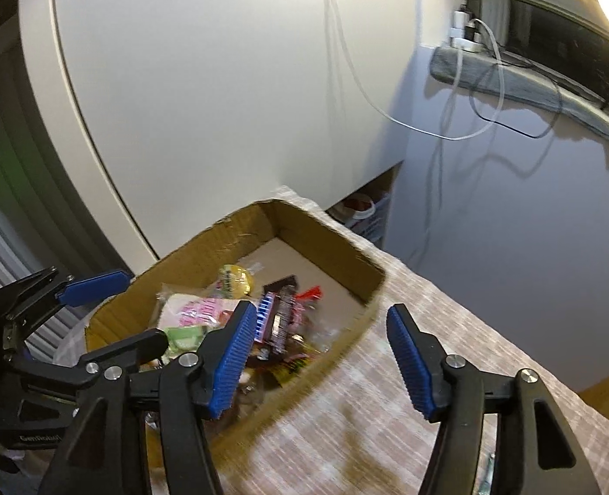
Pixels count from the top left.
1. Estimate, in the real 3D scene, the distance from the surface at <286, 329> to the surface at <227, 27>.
The surface at <227, 27> lies at a distance from the surface at <286, 329> of about 32.8 centimetres.
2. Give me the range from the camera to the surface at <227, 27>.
The surface at <227, 27> lies at roughly 22.6 centimetres from the camera.
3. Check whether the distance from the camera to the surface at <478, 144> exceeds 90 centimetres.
No.
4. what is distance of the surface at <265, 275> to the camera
In this image, the depth of the surface at <265, 275> is roughly 29.6 centimetres.
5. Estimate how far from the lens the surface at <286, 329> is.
The surface at <286, 329> sits 19.9 centimetres from the camera.
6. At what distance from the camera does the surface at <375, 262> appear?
The surface at <375, 262> is at a depth of 22.1 centimetres.
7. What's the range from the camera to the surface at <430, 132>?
The surface at <430, 132> is at a depth of 56.3 centimetres.
